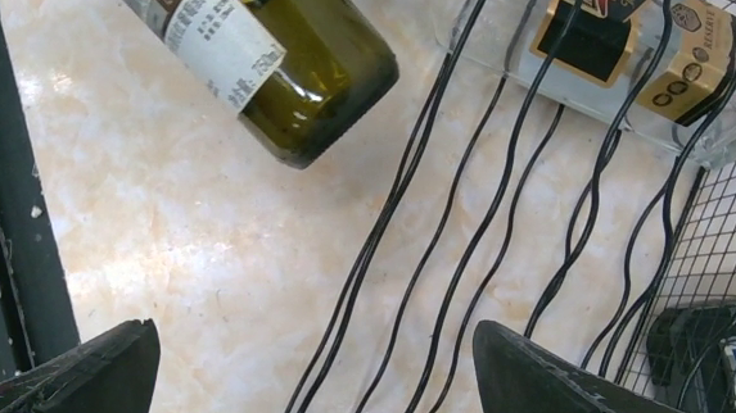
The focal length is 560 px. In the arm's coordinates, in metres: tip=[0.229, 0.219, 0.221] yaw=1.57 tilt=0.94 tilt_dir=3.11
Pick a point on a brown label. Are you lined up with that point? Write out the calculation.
Brown label: pixel (682, 92)
Going straight down, the gripper lands at: (300, 311)
Gap right in the image ≈ 0.205 m
Gap up in the image ≈ 0.120 m
Image right, in the arm's axes = (cos(yaw), sin(yaw)) = (cos(1.57), sin(1.57)) = (0.001, 1.000)
Image up, in the arm's axes = (-sin(yaw), cos(yaw)) = (-1.000, 0.001)
Move = gap right * image right + gap up * image up = 0.205 * (0.001, 1.000) + 0.120 * (-1.000, 0.001) = (-0.120, 0.205) m
New position = tip + move = (0.229, 0.219) + (-0.120, 0.205) = (0.109, 0.424) m
Length of the move = sqrt((-0.120)^2 + 0.205^2) = 0.238 m
Lined up (within 0.02 m)? 0.238 >= 0.02, so no
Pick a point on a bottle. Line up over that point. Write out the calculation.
Bottle: pixel (243, 5)
Going straight down, the gripper lands at: (300, 311)
Gap right in the image ≈ -0.025 m
Gap up in the image ≈ 0.126 m
Image right, in the arm's axes = (cos(yaw), sin(yaw)) = (cos(1.57), sin(1.57)) = (0.001, 1.000)
Image up, in the arm's axes = (-sin(yaw), cos(yaw)) = (-1.000, 0.001)
Move = gap right * image right + gap up * image up = -0.025 * (0.001, 1.000) + 0.126 * (-1.000, 0.001) = (-0.126, -0.025) m
New position = tip + move = (0.229, 0.219) + (-0.126, -0.025) = (0.103, 0.194) m
Length of the move = sqrt((-0.126)^2 + (-0.025)^2) = 0.128 m
Lined up to begin with (within 0.02 m)? 0.128 >= 0.02, so no
